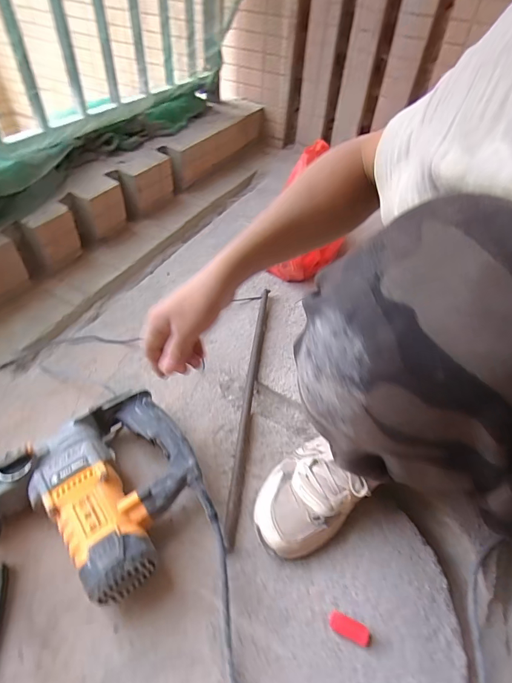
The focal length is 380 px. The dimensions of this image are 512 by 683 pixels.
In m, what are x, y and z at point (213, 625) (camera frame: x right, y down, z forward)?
(-0.049, 0.333, 0.447)

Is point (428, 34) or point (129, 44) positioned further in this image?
point (129, 44)

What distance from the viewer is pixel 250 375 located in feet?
2.284

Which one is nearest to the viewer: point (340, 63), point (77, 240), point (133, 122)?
point (77, 240)

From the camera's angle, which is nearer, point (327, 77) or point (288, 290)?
point (288, 290)

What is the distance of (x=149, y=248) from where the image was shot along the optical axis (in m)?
0.939

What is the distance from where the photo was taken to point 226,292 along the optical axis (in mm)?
445

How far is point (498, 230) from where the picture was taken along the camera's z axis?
14.7cm

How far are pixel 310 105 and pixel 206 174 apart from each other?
1.612 ft

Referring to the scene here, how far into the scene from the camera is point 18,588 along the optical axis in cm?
46.2

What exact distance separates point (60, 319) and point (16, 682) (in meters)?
0.561

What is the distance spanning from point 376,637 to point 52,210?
0.925m

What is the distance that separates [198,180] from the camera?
117.4cm

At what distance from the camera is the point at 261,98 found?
52.72 inches

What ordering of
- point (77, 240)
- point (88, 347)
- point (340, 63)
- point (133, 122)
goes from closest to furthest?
1. point (88, 347)
2. point (77, 240)
3. point (133, 122)
4. point (340, 63)

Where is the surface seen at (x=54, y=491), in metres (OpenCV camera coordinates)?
(-0.246, 0.183, 0.465)

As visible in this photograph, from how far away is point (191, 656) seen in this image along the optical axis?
432 millimetres

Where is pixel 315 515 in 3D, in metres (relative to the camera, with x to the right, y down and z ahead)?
(0.076, 0.221, 0.484)

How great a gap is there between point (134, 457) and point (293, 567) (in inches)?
10.79

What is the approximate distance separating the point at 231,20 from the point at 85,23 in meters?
0.552

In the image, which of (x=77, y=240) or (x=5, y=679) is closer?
(x=5, y=679)

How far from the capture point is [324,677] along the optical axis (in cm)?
42.2

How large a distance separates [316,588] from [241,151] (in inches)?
49.60
